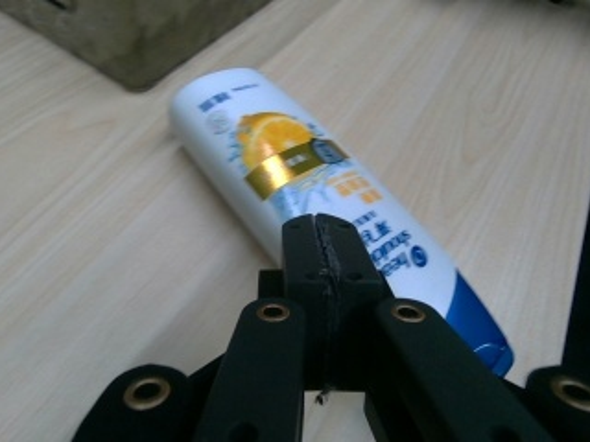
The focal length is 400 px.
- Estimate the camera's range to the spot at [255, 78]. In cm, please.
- 18.7cm
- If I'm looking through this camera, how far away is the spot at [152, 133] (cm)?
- 20.0cm
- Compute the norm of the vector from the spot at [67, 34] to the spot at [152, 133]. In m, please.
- 0.072m
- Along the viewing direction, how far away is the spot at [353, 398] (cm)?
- 15.1cm
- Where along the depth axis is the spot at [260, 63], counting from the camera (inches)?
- 9.5in
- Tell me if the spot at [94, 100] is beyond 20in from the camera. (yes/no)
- no
